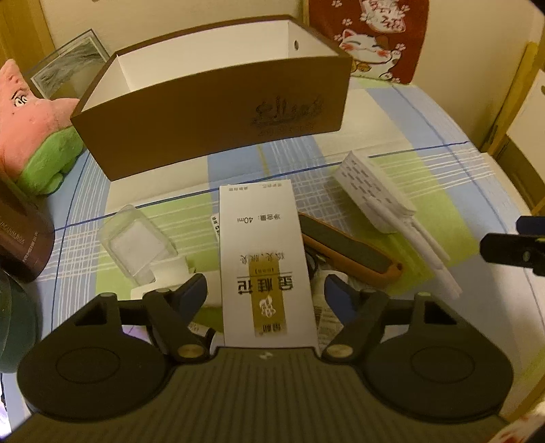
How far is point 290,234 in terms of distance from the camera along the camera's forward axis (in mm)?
176

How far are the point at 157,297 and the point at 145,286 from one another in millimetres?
129

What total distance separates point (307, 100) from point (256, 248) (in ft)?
0.68

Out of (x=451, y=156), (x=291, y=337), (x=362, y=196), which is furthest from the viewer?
(x=451, y=156)

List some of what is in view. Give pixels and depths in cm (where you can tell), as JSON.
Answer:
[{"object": "white carton", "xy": [264, 258], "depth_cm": 16.7}, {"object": "white router", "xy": [374, 194], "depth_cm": 21.7}, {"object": "clear plastic case", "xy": [136, 242]}, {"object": "dark brown box", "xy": [221, 113], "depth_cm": 27.4}]

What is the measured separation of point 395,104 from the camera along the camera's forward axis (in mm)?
380

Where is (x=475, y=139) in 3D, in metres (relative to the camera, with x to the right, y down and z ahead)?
(1.252, -0.459, 1.072)

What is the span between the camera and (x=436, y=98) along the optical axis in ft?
2.60

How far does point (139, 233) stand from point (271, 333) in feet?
0.64

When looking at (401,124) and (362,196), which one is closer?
(362,196)

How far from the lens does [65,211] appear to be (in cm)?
28.5

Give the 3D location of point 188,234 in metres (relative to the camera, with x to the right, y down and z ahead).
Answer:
(-0.081, 0.019, 0.259)

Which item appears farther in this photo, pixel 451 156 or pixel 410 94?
pixel 410 94

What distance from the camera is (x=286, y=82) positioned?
0.26m

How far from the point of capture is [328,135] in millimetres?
334

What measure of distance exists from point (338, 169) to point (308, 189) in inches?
1.86

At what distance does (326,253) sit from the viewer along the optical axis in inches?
8.76

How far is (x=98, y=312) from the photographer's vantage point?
0.245 feet
